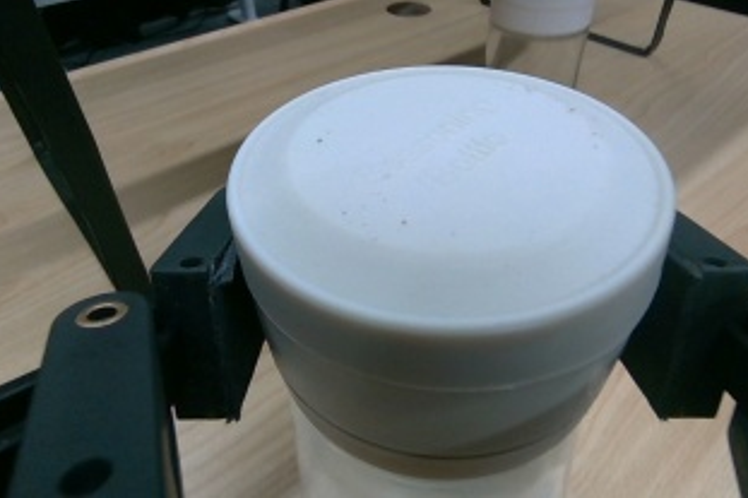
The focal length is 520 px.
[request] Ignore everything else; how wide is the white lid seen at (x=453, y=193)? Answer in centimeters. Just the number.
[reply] 5.8
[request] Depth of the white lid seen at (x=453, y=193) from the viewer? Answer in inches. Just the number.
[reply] 2.9
